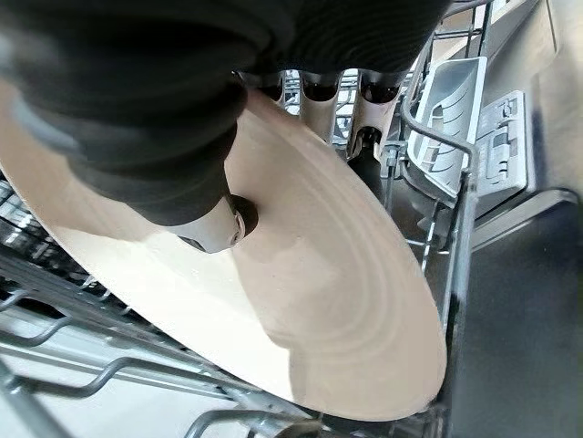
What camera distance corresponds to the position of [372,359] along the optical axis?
4.94 inches

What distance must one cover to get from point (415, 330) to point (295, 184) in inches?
2.39

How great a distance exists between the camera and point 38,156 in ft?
0.51

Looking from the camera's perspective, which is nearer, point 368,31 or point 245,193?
point 368,31

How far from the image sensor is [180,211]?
73 mm

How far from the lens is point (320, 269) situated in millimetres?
122

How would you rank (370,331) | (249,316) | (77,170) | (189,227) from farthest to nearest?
(249,316)
(370,331)
(189,227)
(77,170)

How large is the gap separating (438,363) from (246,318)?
13.5cm

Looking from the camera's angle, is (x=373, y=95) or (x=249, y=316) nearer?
(x=373, y=95)

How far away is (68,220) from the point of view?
0.19 m

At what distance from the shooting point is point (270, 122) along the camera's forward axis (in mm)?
69

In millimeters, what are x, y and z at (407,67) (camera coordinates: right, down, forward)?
(38, -48, 83)

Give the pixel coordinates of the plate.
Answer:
(301,302)

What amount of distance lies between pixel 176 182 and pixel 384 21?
57mm

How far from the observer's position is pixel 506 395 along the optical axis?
15.2cm

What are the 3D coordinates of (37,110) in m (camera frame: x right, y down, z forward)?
(-0.041, -0.021, 0.049)

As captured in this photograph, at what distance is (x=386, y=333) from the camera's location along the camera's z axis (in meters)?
0.11

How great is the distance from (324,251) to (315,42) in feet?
0.23
